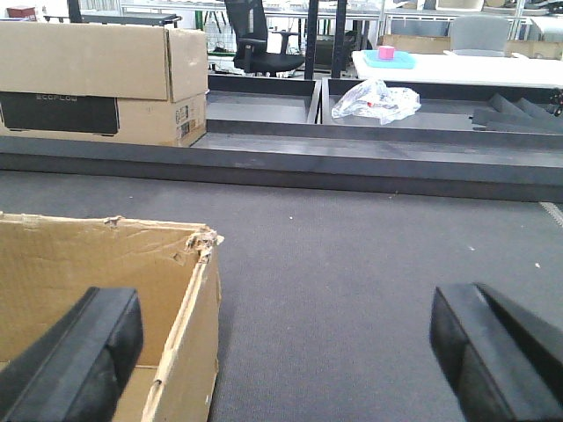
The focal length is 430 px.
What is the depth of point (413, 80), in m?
1.808
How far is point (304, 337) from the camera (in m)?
0.541
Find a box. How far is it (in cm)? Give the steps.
Position in the image: (83, 83)
Edge pixels: (101, 140), (104, 25)
Size in pixels = √((104 - 101)² + (140 - 25)²) = 115 px
Real size ≈ 22.1 cm
Distance = focal length · real size / size in pixels = 430 · 22.1 / 115 = 82.6 cm
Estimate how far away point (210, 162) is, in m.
0.872
